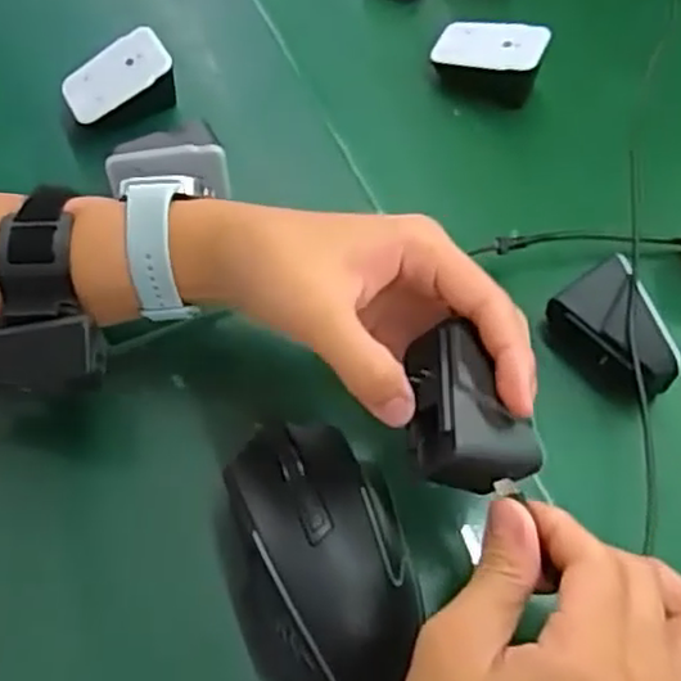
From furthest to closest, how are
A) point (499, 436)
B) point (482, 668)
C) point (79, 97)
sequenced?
point (79, 97)
point (499, 436)
point (482, 668)

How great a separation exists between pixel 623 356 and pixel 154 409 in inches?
9.32

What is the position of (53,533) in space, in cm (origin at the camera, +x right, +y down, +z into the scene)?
(-14.5, 9.6, 41.4)

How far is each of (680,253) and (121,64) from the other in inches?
13.80

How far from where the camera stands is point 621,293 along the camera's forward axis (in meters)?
0.436

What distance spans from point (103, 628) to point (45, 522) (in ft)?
0.195

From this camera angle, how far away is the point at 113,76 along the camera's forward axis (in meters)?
0.492

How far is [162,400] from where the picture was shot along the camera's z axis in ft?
1.409

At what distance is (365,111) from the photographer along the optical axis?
2.062 ft

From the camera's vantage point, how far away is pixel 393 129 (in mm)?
627

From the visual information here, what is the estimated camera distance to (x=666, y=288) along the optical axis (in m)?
0.500

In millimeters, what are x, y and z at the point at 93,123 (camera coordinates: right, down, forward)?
(-154, -134, 491)

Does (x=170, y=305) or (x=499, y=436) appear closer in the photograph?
(x=499, y=436)

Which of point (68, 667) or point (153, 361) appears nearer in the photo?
point (68, 667)

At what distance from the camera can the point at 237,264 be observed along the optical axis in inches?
14.11

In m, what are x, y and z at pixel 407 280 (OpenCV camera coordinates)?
(0.027, -0.026, 0.350)

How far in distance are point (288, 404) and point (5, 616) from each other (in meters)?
0.169

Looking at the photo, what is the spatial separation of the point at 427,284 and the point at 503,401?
0.056 meters

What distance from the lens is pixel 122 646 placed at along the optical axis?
396mm

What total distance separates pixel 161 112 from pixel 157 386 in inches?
7.66

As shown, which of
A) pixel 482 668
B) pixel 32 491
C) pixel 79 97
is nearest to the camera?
pixel 482 668

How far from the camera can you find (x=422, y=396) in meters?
0.350

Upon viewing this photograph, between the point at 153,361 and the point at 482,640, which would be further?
the point at 153,361
